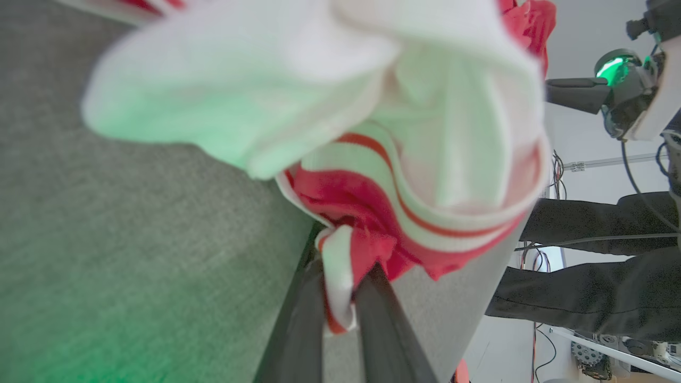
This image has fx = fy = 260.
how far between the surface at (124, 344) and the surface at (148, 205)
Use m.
Straight-line distance, the surface at (124, 344) to the surface at (148, 205): 0.041 metres.
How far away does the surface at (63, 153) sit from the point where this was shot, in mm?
The depth of the surface at (63, 153) is 69 millimetres.
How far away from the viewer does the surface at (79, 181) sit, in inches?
Looking through the camera, the surface at (79, 181) is about 2.8 inches away.
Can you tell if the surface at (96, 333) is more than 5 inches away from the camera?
nope
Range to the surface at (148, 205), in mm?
The surface at (148, 205) is at a depth of 79 millimetres.
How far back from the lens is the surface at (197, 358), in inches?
From the viewpoint of this photo, the surface at (197, 358) is 3.3 inches away.
